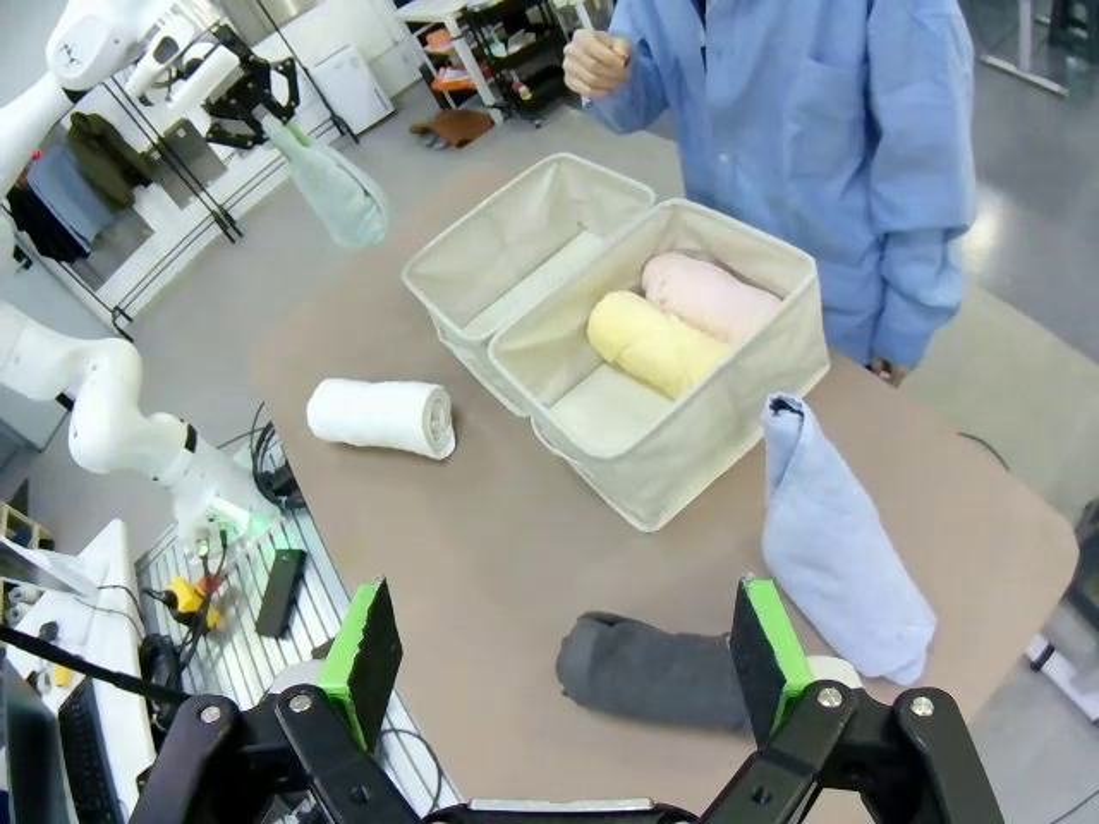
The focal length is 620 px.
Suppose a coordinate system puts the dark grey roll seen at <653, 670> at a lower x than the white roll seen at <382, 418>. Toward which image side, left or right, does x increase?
left

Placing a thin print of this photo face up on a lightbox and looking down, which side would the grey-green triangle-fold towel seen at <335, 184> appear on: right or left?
left

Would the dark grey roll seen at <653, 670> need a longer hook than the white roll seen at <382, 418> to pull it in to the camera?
no

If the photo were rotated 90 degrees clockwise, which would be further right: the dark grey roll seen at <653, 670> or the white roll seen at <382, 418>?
the white roll

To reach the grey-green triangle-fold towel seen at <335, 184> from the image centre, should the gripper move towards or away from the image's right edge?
away from

